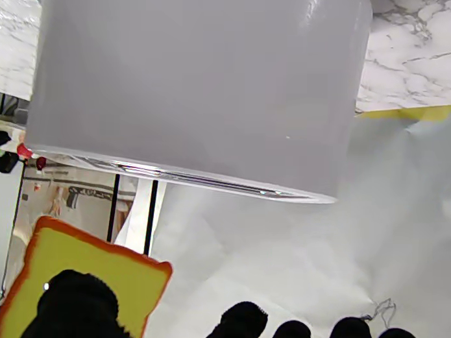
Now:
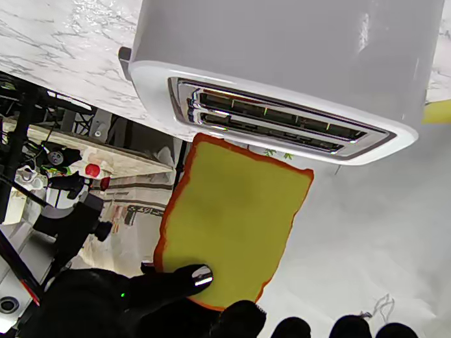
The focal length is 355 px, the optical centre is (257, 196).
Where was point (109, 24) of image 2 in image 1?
[18, 29]
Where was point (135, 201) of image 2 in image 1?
[76, 182]
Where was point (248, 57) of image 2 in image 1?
[158, 138]
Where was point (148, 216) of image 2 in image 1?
[92, 198]
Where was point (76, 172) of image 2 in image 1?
[6, 153]
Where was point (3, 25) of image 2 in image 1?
out of view
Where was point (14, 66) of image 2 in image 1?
out of view
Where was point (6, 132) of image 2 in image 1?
out of view
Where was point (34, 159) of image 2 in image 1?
out of view
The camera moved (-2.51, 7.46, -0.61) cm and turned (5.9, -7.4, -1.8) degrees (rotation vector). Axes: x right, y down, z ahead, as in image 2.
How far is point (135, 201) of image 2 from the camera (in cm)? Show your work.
Same point in image 1: (76, 182)
Lens distortion: small
With the camera's turn undone = (76, 182) rotated by (-5.9, 7.4, 1.8) degrees = (130, 214)
Shift in y = 214 - 201 = 13 px
Pixels from centre = 214 - 196 = 18 px
Depth = (focal length × move down - pixels from centre × move ahead) / shift = (355 × 7.46 - 18 × (-0.61)) / 13 = (2648.3 - (-10.98)) / 13 = 2659.28 / 13 = 204.6 cm
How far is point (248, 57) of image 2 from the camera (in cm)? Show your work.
Same point in image 1: (158, 138)
Lens distortion: small
With the camera's turn undone = (158, 138) rotated by (-5.9, 7.4, 1.8) degrees = (208, 174)
Shift in y = 174 - 57 = 117 px
Pixels from centre = 174 - 196 = -22 px
Depth = (focal length × move down - pixels from centre × move ahead) / shift = (355 × 7.46 - (-22) × (-0.61)) / 117 = (2648.3 - 13.42) / 117 = 2634.88 / 117 = 22.5 cm
